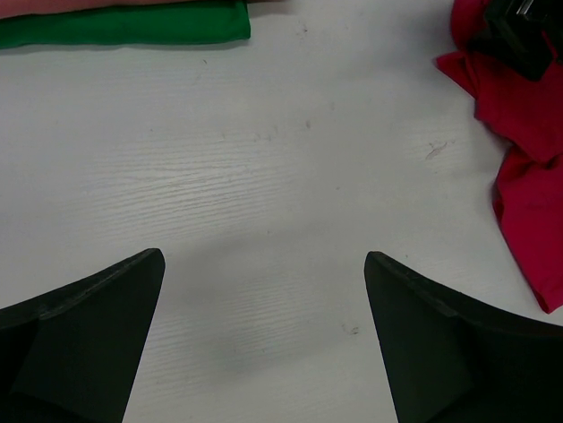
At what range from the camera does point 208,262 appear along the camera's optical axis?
28.9cm

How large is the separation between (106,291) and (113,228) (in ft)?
0.629

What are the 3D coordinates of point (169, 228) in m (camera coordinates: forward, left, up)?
(0.284, 0.091, -0.014)

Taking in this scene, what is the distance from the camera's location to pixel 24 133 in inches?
10.34

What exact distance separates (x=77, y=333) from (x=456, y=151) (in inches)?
14.00

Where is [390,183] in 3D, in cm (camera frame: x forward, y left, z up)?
(32.9, -10.2, 2.6)

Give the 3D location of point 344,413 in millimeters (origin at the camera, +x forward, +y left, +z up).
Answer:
(310, -56, -182)

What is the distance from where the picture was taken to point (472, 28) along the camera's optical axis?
13.29 inches

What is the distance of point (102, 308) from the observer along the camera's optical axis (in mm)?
98

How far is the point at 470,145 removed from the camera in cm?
35.1

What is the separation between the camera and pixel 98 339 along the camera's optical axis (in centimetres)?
9.6

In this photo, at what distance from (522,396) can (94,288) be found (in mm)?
103

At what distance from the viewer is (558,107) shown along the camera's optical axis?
0.334 metres

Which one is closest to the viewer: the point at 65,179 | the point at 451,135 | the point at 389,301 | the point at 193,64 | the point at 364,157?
the point at 389,301

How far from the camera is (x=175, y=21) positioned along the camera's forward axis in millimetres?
269

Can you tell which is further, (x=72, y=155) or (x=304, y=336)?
(x=304, y=336)

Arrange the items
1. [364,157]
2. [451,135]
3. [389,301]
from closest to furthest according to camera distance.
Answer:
1. [389,301]
2. [364,157]
3. [451,135]

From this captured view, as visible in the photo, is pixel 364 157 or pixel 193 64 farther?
pixel 364 157

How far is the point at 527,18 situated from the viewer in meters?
0.230

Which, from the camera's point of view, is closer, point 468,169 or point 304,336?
point 304,336

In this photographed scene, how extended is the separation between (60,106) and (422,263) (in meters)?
0.341

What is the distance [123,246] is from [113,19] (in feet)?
0.560

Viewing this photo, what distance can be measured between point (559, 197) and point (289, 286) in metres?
0.284
